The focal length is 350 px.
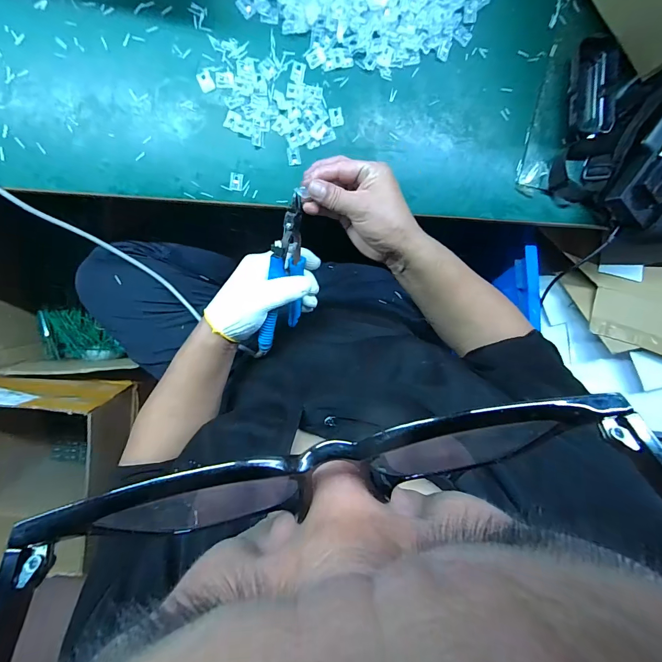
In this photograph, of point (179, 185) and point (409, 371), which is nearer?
point (409, 371)

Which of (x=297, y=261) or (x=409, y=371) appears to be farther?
(x=297, y=261)

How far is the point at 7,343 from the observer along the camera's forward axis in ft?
2.57

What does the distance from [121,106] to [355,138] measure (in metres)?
0.29

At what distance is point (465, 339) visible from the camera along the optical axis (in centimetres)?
42.9

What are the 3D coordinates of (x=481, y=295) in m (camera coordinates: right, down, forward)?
(0.183, -0.043, 0.425)

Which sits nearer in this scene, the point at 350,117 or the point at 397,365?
the point at 397,365

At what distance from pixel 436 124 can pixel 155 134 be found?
1.174ft

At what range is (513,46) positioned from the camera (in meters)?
0.45

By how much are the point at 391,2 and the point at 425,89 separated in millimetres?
99

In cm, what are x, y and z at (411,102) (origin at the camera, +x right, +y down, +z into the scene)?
(10.4, -29.5, 45.4)

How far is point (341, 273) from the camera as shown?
601 millimetres

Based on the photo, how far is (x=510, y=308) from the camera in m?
0.44

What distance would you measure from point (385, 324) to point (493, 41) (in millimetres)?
387

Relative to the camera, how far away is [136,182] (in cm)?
44.6

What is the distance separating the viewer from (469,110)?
461 millimetres

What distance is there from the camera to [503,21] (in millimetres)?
443

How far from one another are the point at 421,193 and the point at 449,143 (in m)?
0.07

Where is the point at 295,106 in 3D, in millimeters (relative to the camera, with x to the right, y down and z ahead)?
(-44, -279, 441)

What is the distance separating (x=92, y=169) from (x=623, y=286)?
949 millimetres

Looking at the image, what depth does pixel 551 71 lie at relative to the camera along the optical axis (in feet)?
1.49
